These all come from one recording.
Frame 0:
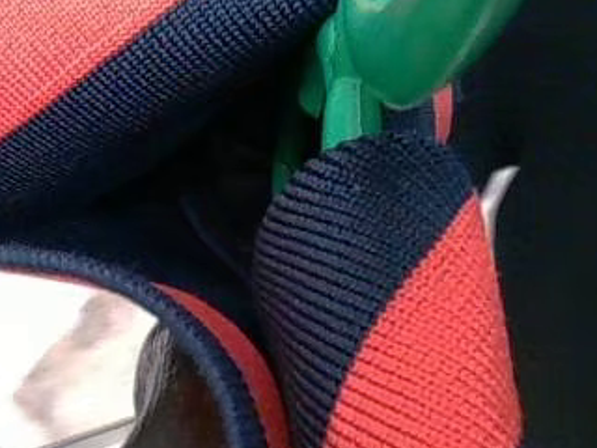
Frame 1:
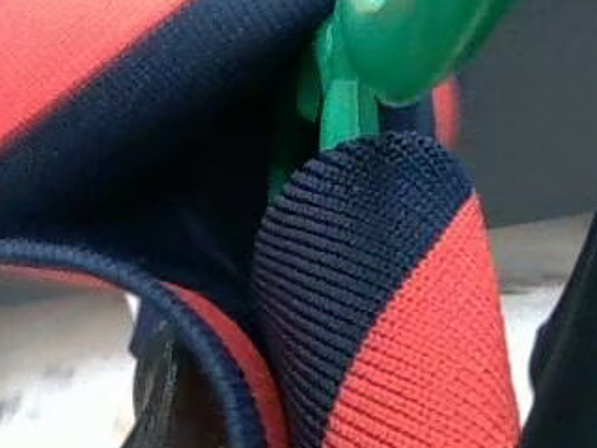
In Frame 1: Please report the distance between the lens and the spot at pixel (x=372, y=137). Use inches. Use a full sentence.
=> Looking through the camera, the spot at pixel (x=372, y=137) is about 2.7 in away.
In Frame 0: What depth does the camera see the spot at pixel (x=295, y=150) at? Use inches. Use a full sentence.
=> The distance from the camera to the spot at pixel (x=295, y=150) is 3.3 in.
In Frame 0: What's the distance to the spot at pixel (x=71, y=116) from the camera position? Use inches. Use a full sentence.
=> The spot at pixel (x=71, y=116) lies at roughly 2.9 in from the camera.
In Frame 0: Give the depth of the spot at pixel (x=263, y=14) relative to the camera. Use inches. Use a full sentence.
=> From where the picture was taken, the spot at pixel (x=263, y=14) is about 2.9 in away.
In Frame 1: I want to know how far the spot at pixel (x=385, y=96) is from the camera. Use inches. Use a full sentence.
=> Measured from the camera, the spot at pixel (x=385, y=96) is 2.8 in away.
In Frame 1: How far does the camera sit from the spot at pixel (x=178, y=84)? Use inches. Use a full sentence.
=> By my estimate, the spot at pixel (x=178, y=84) is 3.1 in from the camera.
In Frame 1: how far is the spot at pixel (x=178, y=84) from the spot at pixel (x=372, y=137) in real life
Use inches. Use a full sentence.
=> The real-world distance between the spot at pixel (x=372, y=137) and the spot at pixel (x=178, y=84) is approximately 0.8 in.
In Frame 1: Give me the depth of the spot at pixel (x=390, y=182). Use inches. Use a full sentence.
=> The distance between the lens and the spot at pixel (x=390, y=182) is 2.6 in.
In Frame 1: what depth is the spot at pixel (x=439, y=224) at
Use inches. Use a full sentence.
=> Along the camera's viewing axis, the spot at pixel (x=439, y=224) is 2.6 in out.
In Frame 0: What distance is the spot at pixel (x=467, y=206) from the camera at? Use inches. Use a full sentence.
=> The spot at pixel (x=467, y=206) appears at a camera distance of 2.5 in.
